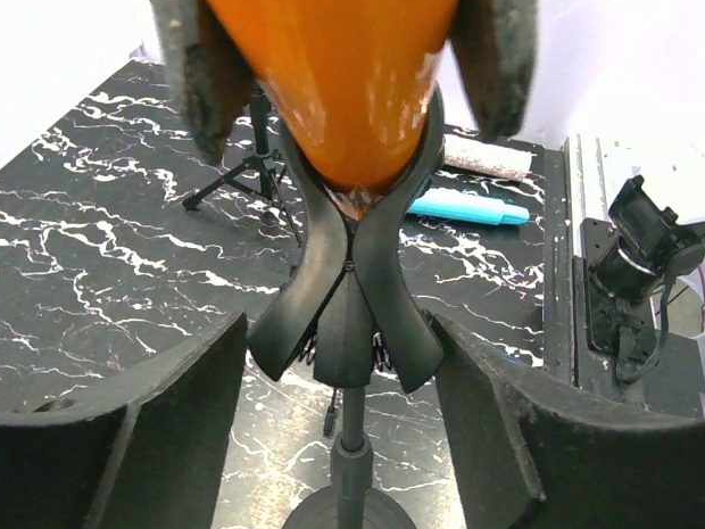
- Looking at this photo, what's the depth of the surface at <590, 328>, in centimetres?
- approximately 48.1 centimeters
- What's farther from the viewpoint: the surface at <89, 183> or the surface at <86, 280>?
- the surface at <89, 183>
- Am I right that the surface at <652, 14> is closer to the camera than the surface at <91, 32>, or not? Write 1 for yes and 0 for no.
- 1
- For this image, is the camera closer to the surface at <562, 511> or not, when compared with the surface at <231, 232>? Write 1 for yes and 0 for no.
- 1
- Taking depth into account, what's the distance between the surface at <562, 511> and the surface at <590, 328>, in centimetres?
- approximately 47.2 centimeters
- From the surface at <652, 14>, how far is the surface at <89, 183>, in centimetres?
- approximately 74.5 centimeters
